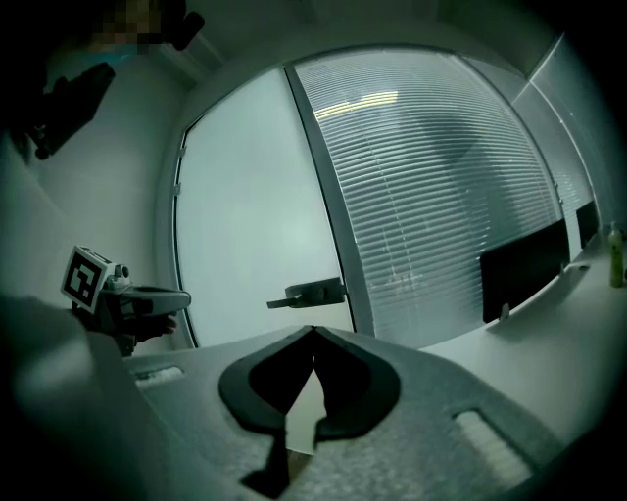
The camera's distance to the slatted blinds located at column 442, row 196 comes out to 374 mm.
The depth of the handle located at column 311, row 292 is 411 mm.
The camera is separated from the spot at pixel column 440, row 286 by 366 mm.
The distance between the lens and the spot at pixel column 184, row 277 is 644 mm.
Relative to the camera, the spot at pixel column 300, row 167 sits at a depth of 486 mm.
